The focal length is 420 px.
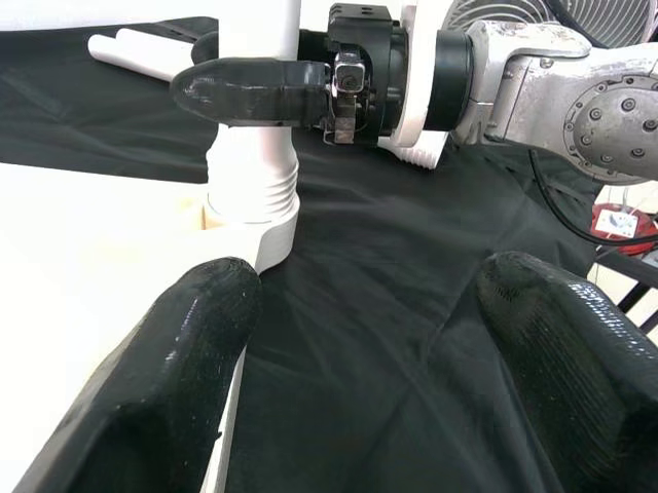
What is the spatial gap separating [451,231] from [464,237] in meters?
0.011

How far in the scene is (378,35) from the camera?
169 millimetres

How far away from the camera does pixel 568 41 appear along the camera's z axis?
0.177m

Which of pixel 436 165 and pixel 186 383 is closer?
pixel 186 383

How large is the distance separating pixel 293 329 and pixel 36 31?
473 mm

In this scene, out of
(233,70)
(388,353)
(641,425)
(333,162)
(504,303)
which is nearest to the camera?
(641,425)

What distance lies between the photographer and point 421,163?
1.287 feet

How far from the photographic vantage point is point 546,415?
0.072m

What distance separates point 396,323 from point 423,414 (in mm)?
61

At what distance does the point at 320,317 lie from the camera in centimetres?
26.1

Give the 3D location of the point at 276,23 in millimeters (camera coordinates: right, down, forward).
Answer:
(-24, -91, 171)

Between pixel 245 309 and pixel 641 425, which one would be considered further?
pixel 245 309

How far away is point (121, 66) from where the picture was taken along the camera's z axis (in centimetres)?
47.0

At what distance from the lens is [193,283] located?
8.0cm

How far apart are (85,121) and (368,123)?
32.9cm

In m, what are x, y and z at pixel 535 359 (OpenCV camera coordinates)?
(0.036, 0.020, 0.075)

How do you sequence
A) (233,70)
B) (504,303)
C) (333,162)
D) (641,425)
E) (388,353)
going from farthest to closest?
(333,162) → (388,353) → (233,70) → (504,303) → (641,425)

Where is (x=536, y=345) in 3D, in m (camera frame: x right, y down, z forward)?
(0.036, 0.018, 0.075)

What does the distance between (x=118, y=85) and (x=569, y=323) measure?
1.644 ft

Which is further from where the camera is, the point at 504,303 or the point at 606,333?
the point at 504,303

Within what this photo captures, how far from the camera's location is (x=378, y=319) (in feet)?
0.876

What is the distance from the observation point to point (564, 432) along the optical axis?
0.067 metres

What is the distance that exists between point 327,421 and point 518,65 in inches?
7.37
